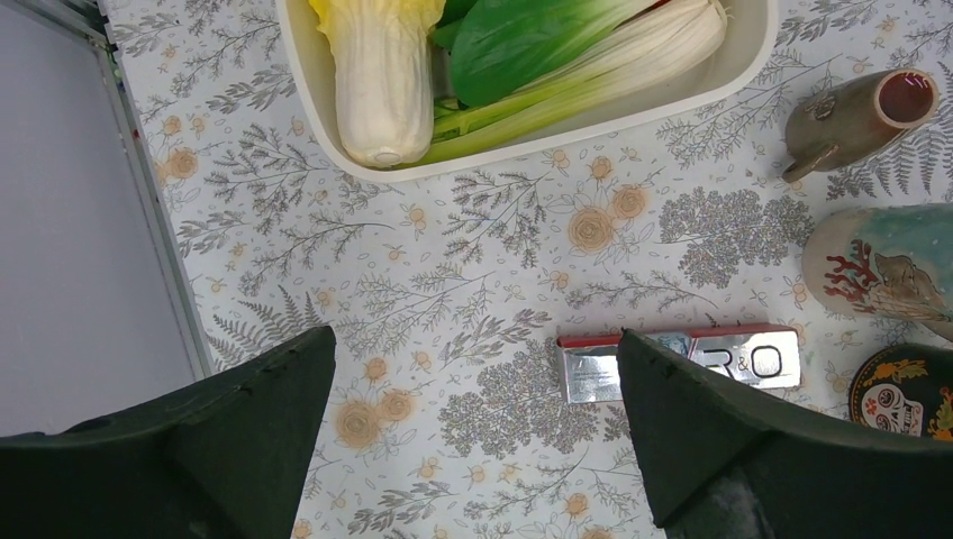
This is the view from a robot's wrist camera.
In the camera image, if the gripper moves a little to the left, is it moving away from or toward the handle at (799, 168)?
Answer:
Away from
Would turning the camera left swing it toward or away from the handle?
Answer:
Away from
